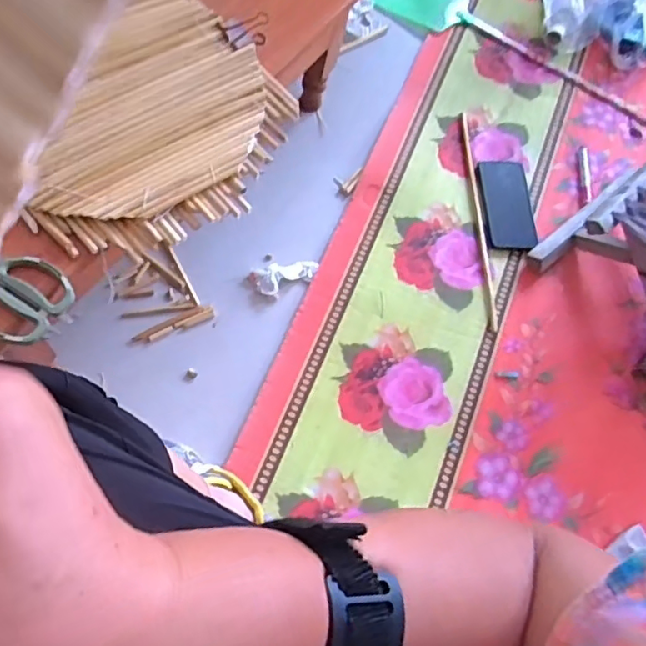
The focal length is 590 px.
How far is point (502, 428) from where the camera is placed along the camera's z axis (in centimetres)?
84.0

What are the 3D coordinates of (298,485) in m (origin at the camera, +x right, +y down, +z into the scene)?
(-0.033, 0.211, 0.763)

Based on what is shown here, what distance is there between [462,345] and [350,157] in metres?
0.353

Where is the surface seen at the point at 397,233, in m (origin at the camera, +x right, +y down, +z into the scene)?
(0.111, -0.137, 0.931)

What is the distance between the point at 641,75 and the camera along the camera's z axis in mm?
1090

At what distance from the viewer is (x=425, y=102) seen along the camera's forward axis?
102.7 cm

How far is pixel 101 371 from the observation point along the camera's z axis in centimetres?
78.2

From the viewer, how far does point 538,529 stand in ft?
0.941

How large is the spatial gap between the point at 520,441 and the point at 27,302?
65.1 cm

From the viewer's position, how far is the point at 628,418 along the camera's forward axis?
0.867 meters

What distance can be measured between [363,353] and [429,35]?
2.028 ft

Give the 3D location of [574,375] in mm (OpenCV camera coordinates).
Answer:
(355, 76, 881)

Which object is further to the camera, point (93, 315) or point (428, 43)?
point (428, 43)

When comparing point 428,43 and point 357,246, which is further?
point 428,43

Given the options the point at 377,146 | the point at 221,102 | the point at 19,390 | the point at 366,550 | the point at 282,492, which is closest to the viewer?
the point at 19,390

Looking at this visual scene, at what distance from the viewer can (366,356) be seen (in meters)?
0.849

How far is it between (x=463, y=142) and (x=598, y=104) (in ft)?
0.848

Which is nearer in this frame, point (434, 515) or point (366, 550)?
point (366, 550)

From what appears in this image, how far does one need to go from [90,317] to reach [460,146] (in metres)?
0.649

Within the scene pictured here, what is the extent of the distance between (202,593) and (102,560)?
0.037 metres

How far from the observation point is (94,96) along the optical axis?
654 millimetres

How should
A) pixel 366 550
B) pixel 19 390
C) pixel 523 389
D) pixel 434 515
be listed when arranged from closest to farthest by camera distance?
pixel 19 390 < pixel 366 550 < pixel 434 515 < pixel 523 389

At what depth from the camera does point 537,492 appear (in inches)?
31.96
